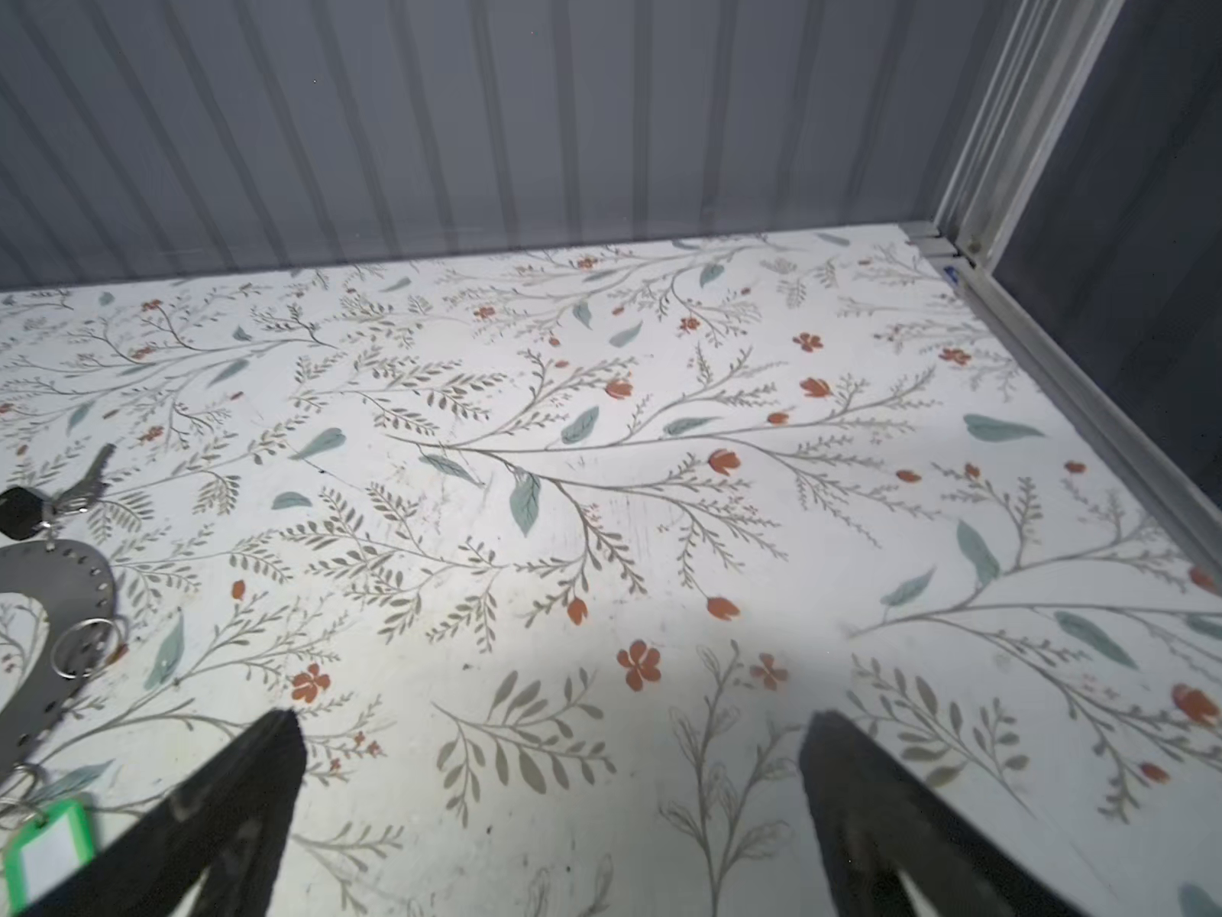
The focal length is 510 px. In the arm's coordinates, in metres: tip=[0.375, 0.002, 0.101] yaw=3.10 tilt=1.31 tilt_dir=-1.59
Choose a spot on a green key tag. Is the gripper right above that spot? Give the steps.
Green key tag: pixel (48, 848)
Where the gripper would land: (573, 864)
Error right in the image ≈ -0.175 m
Error up in the image ≈ 0.009 m
Image right, in the arm's axes = (cos(yaw), sin(yaw)) = (cos(3.10), sin(3.10)) = (-0.999, 0.042)
Image up, in the arm's axes = (-sin(yaw), cos(yaw)) = (-0.042, -0.999)
Move = error right * image right + error up * image up = -0.175 * (-0.999, 0.042) + 0.009 * (-0.042, -0.999) = (0.174, -0.016) m
Target = tip + move = (0.375, 0.002) + (0.174, -0.016) = (0.549, -0.014) m
Distance to move = sqrt(0.174^2 + (-0.016)^2) = 0.175 m
Lined up (within 0.02 m)? 0.175 >= 0.02, so no
